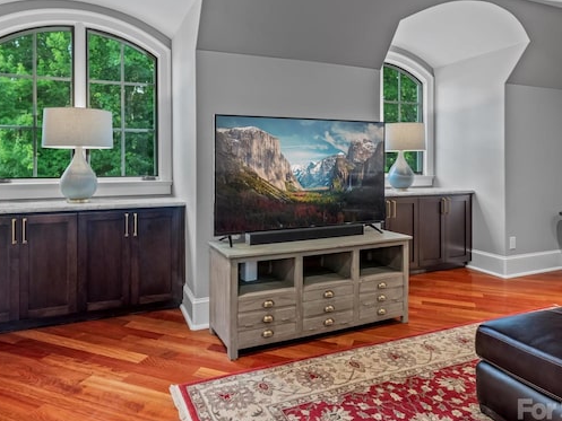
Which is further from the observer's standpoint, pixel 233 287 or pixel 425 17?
pixel 425 17

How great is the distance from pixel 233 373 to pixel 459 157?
3.67 meters

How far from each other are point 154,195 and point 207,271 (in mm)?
1079

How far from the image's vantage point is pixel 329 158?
3.00m

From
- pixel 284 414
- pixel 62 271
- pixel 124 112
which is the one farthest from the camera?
pixel 124 112

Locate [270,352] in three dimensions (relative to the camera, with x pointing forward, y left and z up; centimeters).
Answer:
(262, 6, -88)

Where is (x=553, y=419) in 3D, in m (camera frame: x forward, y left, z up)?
(1.62, -1.02, -0.78)

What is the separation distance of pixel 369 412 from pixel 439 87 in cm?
409

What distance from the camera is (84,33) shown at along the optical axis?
11.3ft

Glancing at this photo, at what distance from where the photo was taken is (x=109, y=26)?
11.4 feet

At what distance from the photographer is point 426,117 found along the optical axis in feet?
16.4

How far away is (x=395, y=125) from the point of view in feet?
13.8

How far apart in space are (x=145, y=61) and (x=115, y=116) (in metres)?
0.57

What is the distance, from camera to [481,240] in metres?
4.61

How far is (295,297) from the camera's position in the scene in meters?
2.67

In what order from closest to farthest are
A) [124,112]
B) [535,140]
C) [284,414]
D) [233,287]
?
[284,414] → [233,287] → [124,112] → [535,140]

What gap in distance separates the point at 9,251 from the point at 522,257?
4.68 m

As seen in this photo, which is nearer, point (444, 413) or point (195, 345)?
point (444, 413)

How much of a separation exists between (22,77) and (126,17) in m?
0.99

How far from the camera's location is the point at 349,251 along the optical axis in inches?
112

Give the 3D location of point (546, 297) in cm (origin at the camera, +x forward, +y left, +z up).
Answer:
(371, -231, -75)

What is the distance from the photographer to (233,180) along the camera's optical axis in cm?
271

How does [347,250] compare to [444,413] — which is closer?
[444,413]
